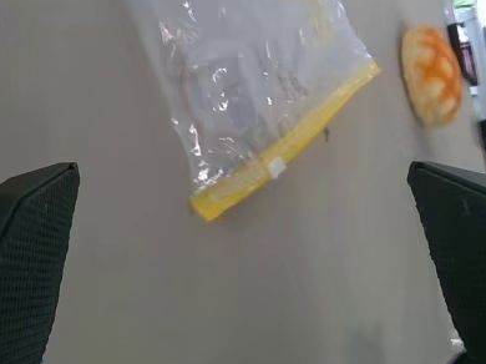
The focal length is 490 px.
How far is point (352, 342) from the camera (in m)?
0.245
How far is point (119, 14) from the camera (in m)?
0.159
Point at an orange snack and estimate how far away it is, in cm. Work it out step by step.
Location: (431, 74)
Opposite edges: (418, 26), (446, 123)
Apparent span = sqrt((446 - 418)^2 + (123 - 26)^2) = 101 px
Physical span ≈ 8.6 cm
Distance from the camera = focal length * physical span / apparent span = 490 * 8.6 / 101 = 41.7 cm
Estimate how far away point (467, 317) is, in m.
0.082
